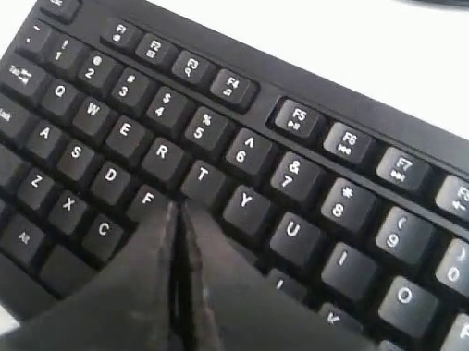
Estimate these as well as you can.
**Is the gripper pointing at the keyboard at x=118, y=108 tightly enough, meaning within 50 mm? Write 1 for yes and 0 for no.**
1

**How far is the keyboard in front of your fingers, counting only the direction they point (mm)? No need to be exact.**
87 mm

